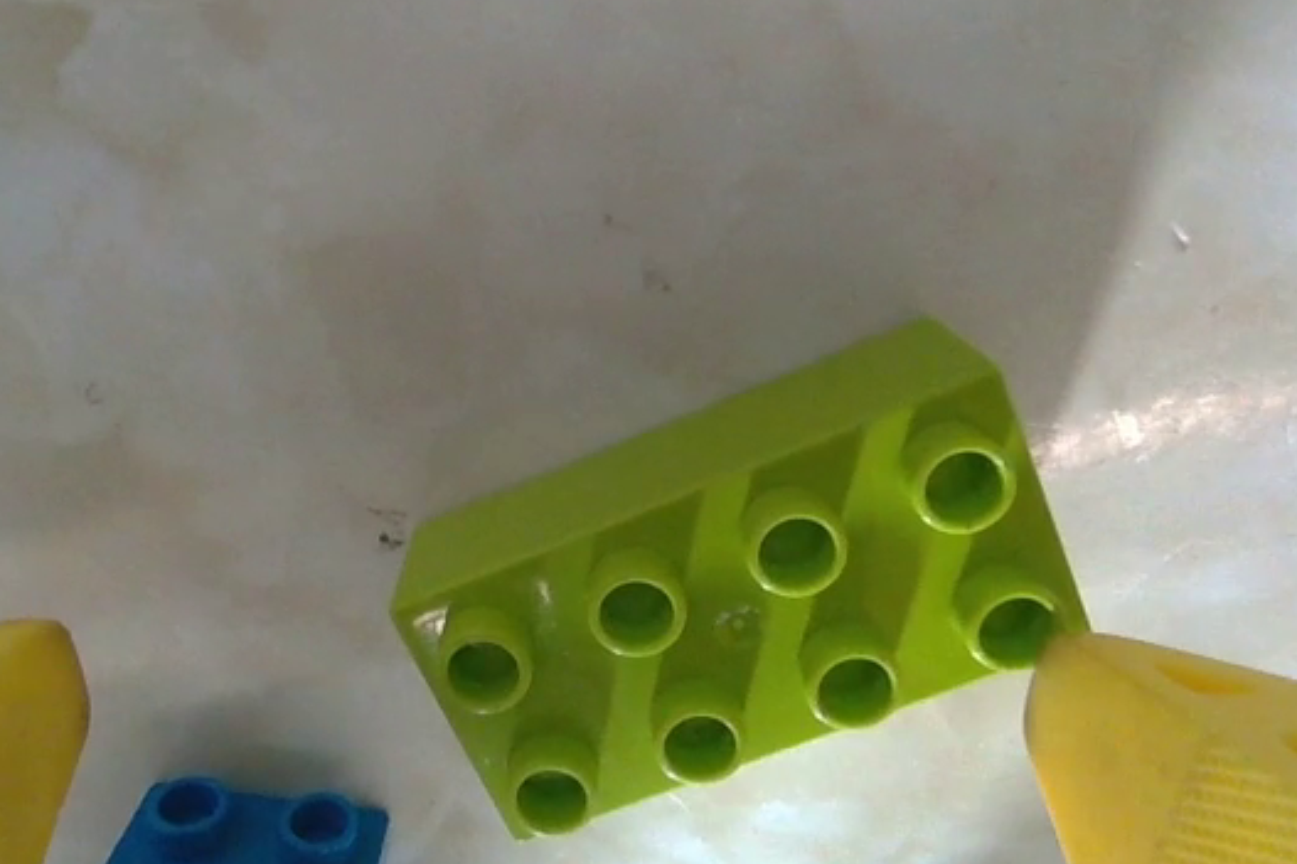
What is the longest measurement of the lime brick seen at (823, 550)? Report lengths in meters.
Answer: 0.062 m or so.
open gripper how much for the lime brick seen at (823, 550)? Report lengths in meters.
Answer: Around 0.035 m across.
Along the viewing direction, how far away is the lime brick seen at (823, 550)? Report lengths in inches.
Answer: Looks like 3.6 in.
